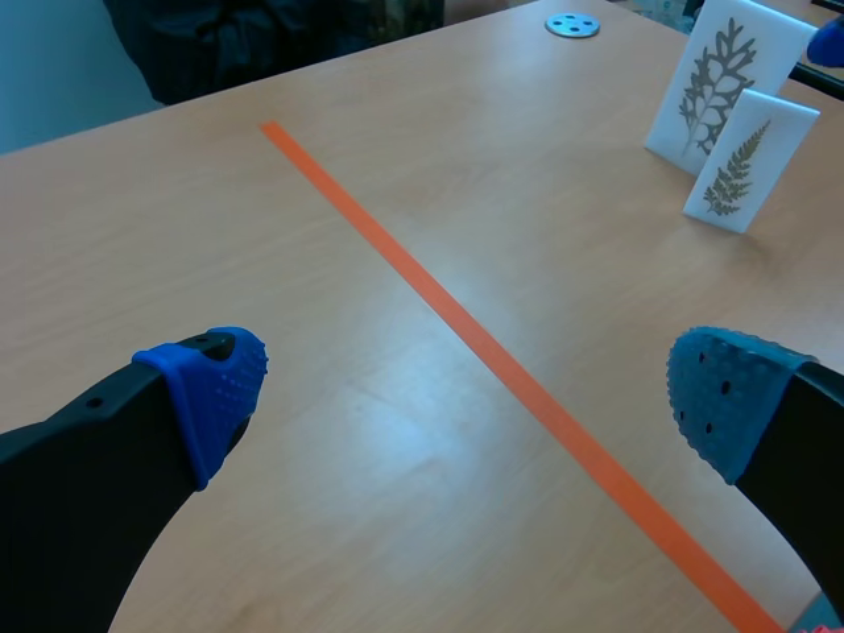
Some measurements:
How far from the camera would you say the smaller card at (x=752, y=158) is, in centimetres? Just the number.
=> 41.8
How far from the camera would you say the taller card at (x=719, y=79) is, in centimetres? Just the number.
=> 44.9
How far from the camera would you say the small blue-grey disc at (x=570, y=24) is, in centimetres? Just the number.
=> 72.8
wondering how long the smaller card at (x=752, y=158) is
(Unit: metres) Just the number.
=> 0.113
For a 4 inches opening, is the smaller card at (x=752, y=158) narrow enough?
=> Yes
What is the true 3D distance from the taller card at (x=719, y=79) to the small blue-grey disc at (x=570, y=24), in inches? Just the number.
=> 14.0
